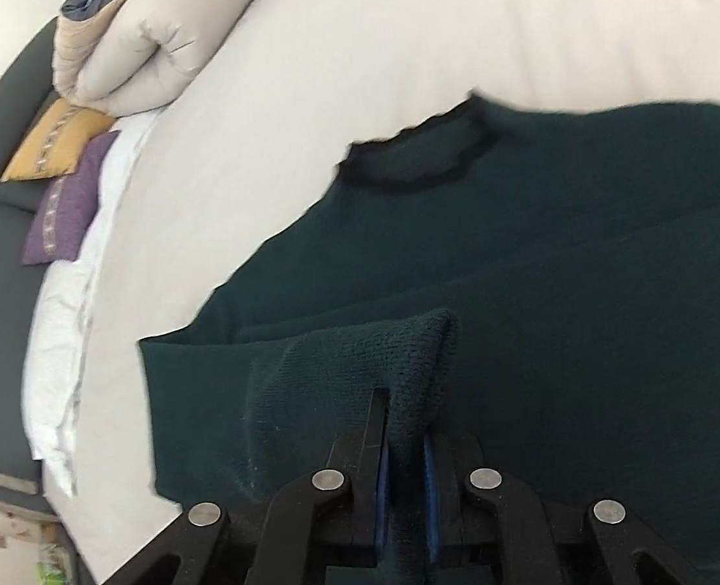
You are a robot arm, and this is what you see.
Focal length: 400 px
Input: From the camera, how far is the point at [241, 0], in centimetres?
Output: 79.2 cm
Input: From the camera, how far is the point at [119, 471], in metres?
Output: 0.438 m
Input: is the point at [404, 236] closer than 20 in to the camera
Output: yes
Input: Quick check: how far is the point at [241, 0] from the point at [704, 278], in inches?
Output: 43.0 in
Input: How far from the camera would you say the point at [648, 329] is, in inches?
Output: 4.7 in
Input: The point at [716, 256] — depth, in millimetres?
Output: 112 mm
